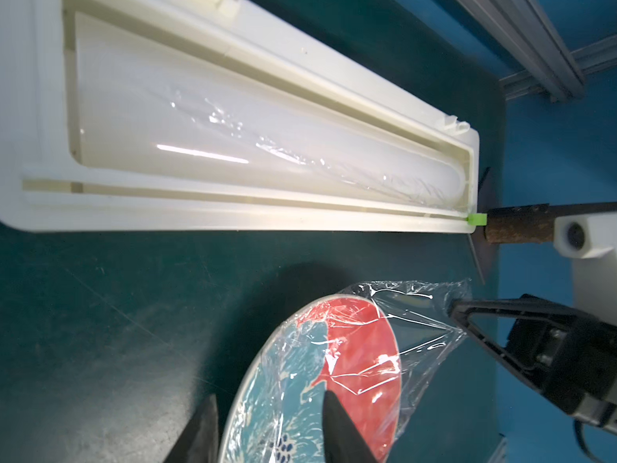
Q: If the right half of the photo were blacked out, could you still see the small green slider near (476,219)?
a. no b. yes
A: a
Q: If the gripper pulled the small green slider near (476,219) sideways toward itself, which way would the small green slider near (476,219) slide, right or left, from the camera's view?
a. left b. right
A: a
